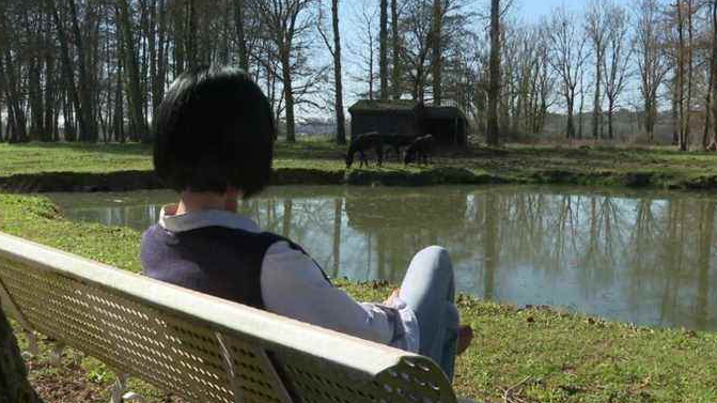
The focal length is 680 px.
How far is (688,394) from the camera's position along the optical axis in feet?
11.1

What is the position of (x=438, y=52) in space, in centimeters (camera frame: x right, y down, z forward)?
(358, -663, 3058)

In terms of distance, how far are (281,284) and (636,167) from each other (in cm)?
1996

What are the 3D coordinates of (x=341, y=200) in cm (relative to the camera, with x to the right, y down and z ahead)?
(-39, -2, 1570)

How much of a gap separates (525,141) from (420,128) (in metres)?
13.6

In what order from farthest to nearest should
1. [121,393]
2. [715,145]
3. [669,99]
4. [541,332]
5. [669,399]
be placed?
[669,99] > [715,145] > [541,332] > [669,399] > [121,393]

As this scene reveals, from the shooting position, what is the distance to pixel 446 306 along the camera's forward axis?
211 centimetres

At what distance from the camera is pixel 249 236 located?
1707 mm

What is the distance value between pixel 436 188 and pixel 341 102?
16.6 m

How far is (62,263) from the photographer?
6.99 ft

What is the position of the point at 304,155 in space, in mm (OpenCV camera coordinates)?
(-1911, -1610, 23986)

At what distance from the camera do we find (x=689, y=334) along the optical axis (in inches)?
195

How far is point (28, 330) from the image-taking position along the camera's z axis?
3111 millimetres

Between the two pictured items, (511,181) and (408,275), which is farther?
(511,181)

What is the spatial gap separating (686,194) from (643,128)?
140 ft

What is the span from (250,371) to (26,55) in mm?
38855

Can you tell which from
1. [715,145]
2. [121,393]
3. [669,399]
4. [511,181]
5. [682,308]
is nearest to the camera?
[121,393]

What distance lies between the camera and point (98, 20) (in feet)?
128

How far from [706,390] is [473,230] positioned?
8280 millimetres

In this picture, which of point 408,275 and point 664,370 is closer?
point 408,275

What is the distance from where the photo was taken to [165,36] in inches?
1421

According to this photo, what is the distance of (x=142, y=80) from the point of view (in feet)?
126

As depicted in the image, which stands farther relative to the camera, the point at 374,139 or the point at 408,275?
the point at 374,139
